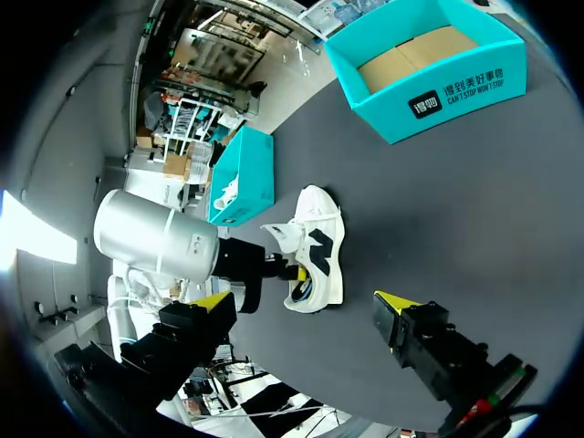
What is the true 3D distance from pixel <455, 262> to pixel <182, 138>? The direct distance between pixel <455, 262> and pixel <182, 138> works out to 4479 millimetres.
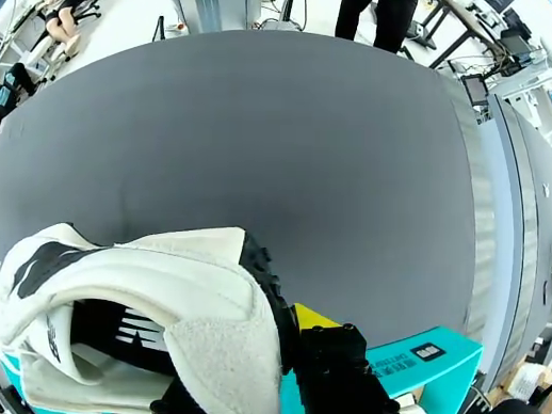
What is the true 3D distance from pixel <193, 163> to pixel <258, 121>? The direct distance between pixel <193, 163> and pixel <258, 121> works out to 127 millimetres.
